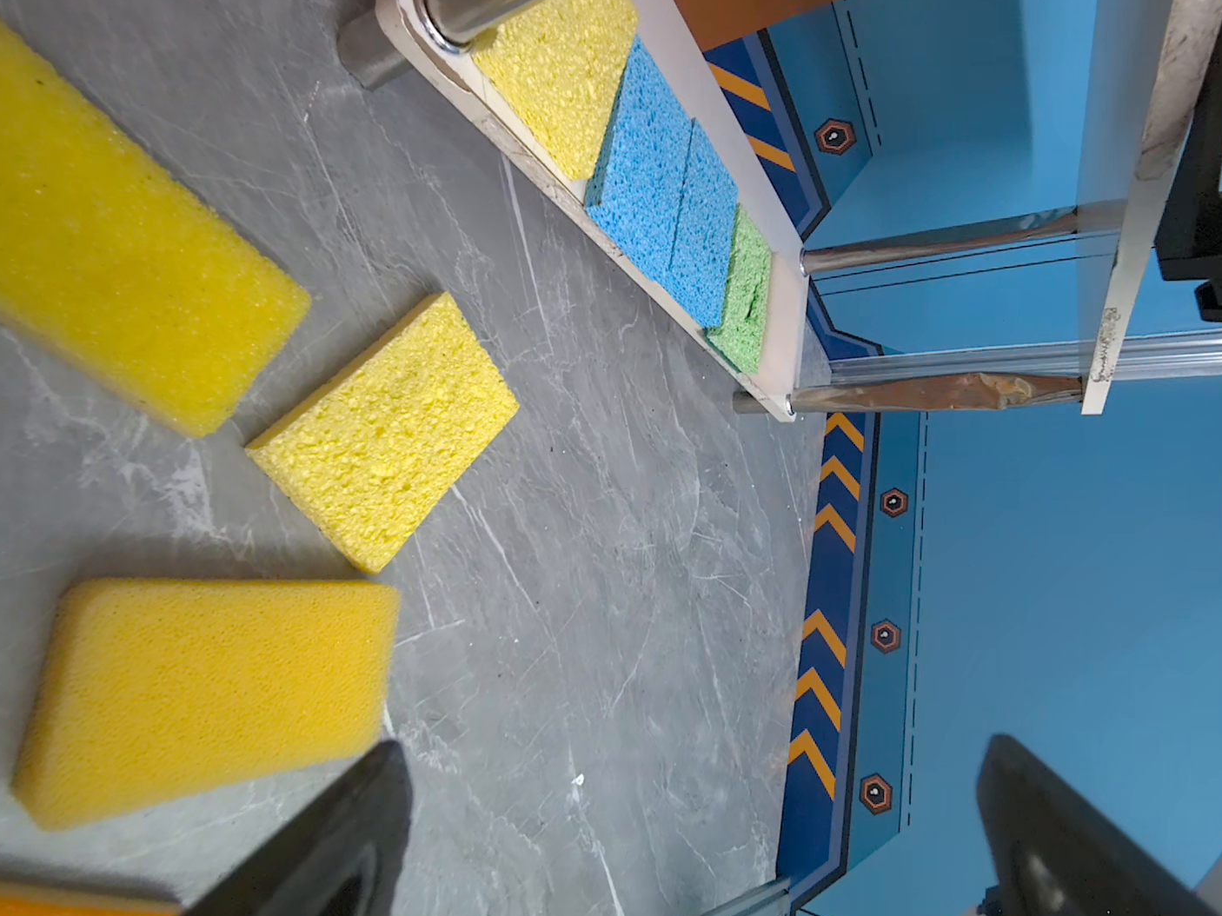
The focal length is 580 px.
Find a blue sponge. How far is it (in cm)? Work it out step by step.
Pixel: (703, 240)
Endpoints: (690, 316), (712, 147)
Apparent size = √((712 − 690)² + (316 − 147)²) = 170 px
Actual size ≈ 12.7 cm
Depth = focal length × actual size / apparent size = 580 × 12.7 / 170 = 43.3 cm
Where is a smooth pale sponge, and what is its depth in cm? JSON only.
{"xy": [553, 59], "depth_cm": 29.8}
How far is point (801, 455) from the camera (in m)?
0.867
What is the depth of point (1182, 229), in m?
0.239
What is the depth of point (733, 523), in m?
0.657
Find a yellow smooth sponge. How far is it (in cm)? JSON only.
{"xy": [205, 685], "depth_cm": 21.5}
